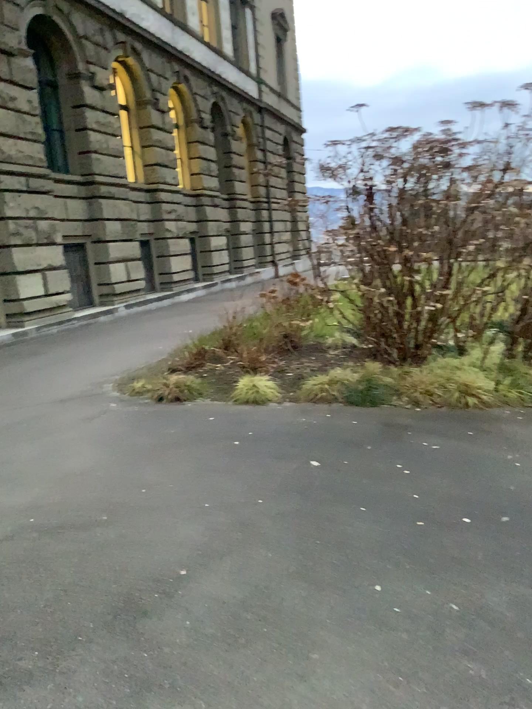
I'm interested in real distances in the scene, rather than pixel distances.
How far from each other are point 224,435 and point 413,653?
106 inches

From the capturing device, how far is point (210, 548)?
301 cm

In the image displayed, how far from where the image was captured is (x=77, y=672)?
2.20 meters

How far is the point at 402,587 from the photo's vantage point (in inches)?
103

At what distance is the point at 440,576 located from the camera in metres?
2.68

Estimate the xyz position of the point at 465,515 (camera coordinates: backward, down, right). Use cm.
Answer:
(-322, 92, 109)

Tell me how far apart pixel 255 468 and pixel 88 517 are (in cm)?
113

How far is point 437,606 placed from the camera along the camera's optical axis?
97.0 inches

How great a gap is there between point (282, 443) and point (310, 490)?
0.84m

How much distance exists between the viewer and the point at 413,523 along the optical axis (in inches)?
124

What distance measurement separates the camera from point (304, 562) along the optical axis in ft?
9.31

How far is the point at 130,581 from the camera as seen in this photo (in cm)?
276

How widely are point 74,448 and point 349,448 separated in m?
2.13

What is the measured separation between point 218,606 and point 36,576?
97 centimetres

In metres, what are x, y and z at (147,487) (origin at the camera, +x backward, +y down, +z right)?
(-3.81, 0.91, -0.76)

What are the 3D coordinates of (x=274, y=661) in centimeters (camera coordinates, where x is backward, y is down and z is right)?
(-218, 117, 4)

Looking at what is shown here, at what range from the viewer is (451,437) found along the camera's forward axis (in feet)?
14.3
